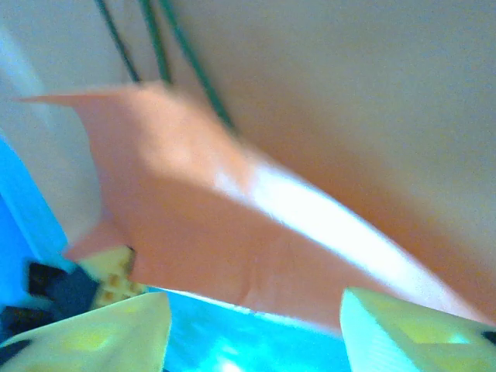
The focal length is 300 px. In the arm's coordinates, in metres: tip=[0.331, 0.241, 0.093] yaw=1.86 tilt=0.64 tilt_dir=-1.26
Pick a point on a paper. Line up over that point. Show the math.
Paper: pixel (194, 232)
Where the gripper would land: (350, 200)
Offset right in the image ≈ -0.112 m
Offset up in the image ≈ -0.058 m
Image right, in the arm's axes = (cos(yaw), sin(yaw)) = (cos(1.86), sin(1.86)) = (-0.285, 0.958)
Image up, in the arm's axes = (-sin(yaw), cos(yaw)) = (-0.958, -0.285)
Move = offset right × image right + offset up × image up = -0.112 × (-0.285, 0.958) + (-0.058) × (-0.958, -0.285) = (0.087, -0.091) m
Target = tip + move = (0.331, 0.241) + (0.087, -0.091) = (0.418, 0.150) m
Length of the move = √(0.087² + (-0.091)²) = 0.126 m
Lined up to begin with (within 0.02 m)? 0.126 ≥ 0.02, so no
